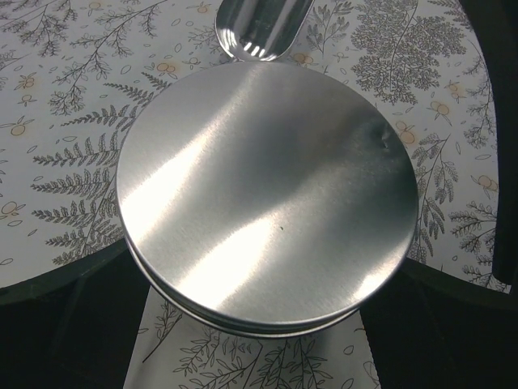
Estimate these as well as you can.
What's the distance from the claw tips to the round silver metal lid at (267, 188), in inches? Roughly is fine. 3 in
